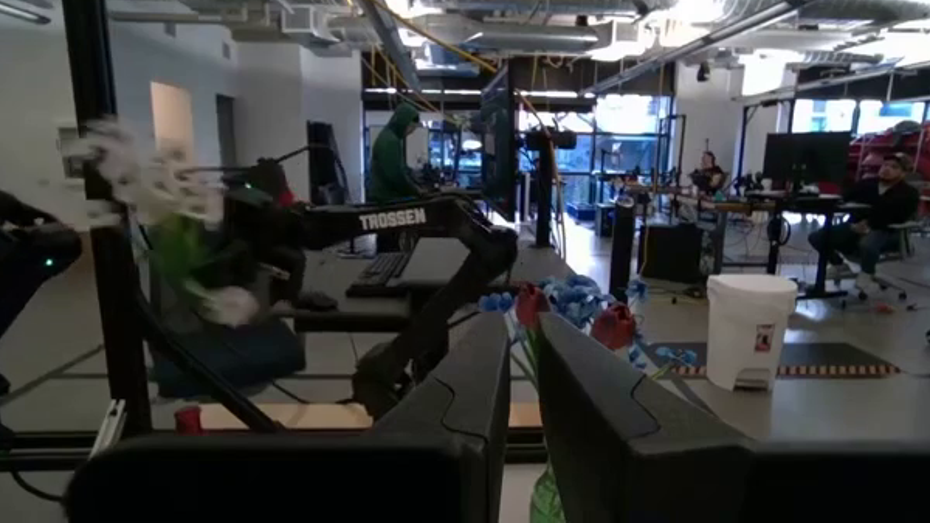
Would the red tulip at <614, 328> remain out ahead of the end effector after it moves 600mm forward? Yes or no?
no
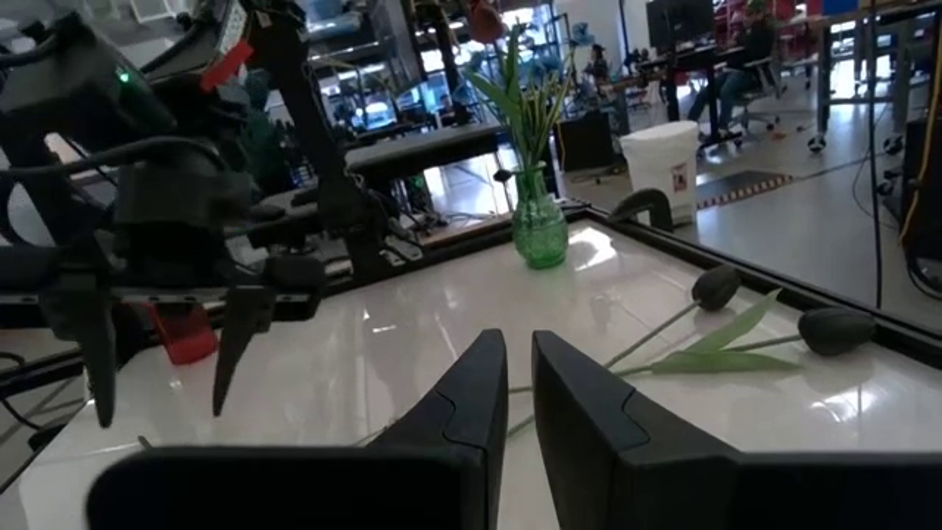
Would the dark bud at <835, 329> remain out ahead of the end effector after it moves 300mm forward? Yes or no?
no
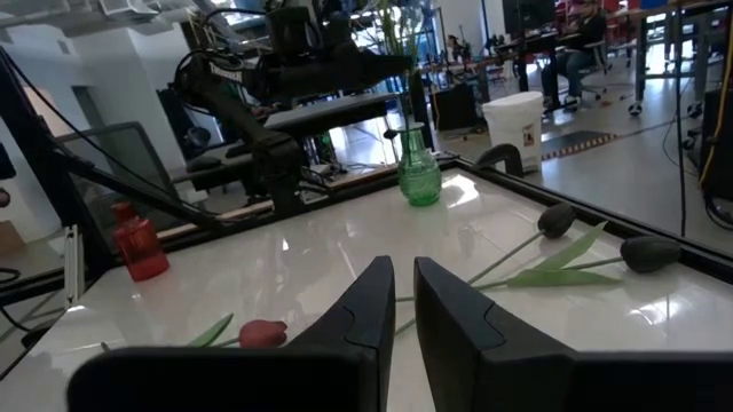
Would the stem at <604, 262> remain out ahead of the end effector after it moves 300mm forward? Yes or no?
no
